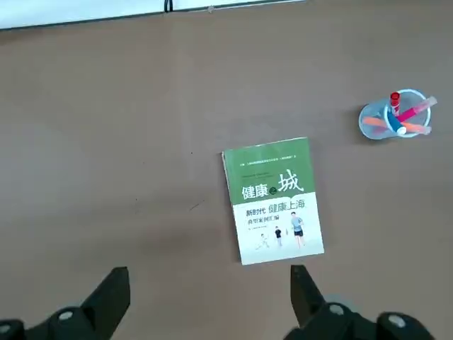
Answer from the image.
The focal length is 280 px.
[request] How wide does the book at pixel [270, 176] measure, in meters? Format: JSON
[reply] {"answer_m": 0.173}
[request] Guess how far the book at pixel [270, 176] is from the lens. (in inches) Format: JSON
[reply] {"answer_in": 21.9}
